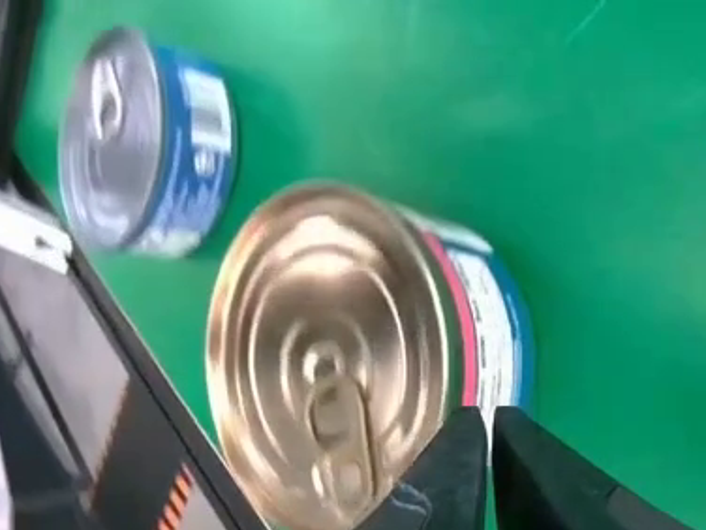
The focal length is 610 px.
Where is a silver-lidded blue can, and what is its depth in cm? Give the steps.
Location: (143, 140)
Edge pixels: (133, 252), (161, 47)
Size in the image = √((161 - 133)² + (252 - 47)²) = 207 px
Physical size ≈ 7.6 cm
Distance from the camera = focal length · physical size / size in the image = 610 · 7.6 / 207 = 22.4 cm
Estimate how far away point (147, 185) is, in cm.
22.0
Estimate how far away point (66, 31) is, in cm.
34.8
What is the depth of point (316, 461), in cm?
14.5
